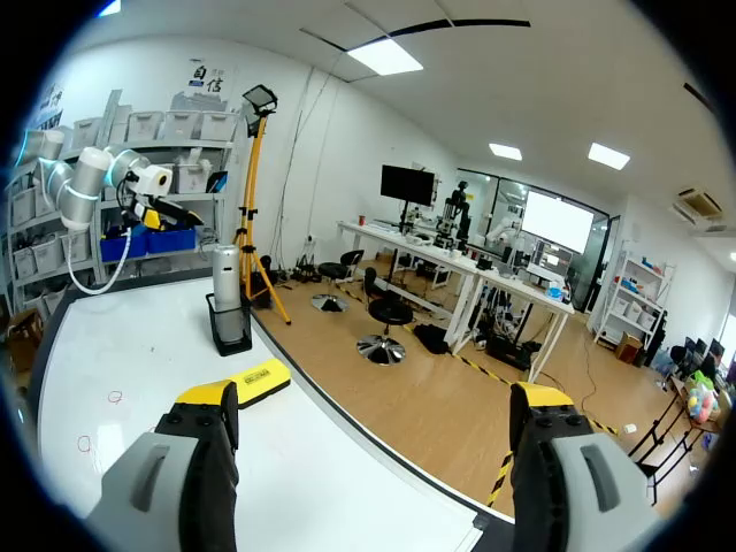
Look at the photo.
Query: depth of point <547, 204>
Use feet. Number only.
Result: 5
Query: Depth estimate for point <523, 363>, please. Use feet. Number only.
Result: 6
Query: the camera and point <382, 86> more than 20 ft apart?
Result: nope
Query: the depth at point <352, 204> in feet? Number only.
Result: 11
Query: For this image, is point <538, 393> less than 0.1 ft away from the camera?
Result: nope
